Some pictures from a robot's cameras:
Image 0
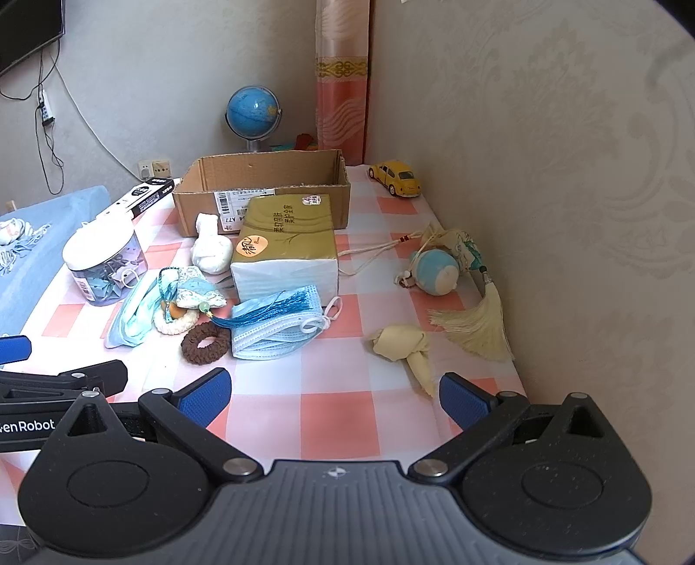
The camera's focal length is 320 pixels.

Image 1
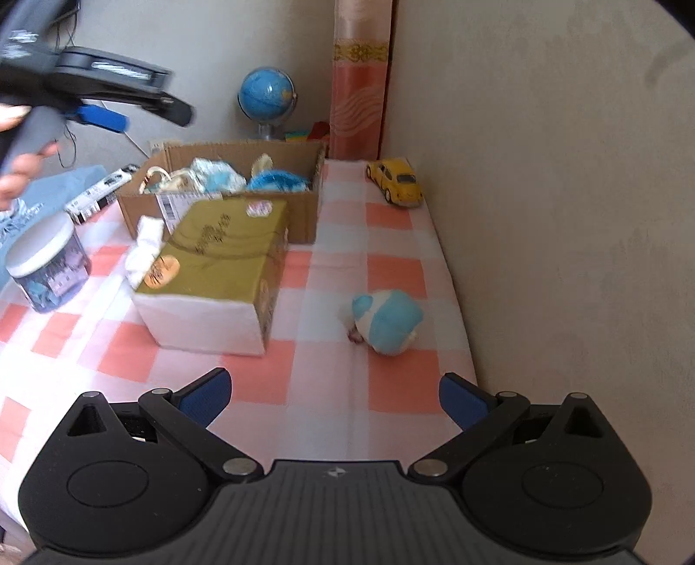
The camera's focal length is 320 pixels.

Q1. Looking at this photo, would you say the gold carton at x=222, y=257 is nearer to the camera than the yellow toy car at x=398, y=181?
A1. yes

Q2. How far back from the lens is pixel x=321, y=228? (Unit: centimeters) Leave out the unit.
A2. 35.6

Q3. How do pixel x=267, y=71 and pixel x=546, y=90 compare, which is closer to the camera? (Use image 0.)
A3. pixel x=546, y=90

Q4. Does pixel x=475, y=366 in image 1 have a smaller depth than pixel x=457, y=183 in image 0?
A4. yes

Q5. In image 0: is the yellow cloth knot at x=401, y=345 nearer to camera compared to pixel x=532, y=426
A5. no

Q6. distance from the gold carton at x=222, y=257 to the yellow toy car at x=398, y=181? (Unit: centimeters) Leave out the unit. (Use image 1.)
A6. 26.3

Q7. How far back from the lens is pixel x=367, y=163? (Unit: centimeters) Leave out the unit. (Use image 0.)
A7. 94.2

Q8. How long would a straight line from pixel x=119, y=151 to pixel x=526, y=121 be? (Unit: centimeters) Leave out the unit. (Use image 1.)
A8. 166.2

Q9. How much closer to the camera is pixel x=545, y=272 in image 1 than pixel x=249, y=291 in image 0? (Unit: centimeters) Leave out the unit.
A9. 12.7

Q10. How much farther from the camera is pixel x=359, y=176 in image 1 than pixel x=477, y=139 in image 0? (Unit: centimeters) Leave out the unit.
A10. 13.9

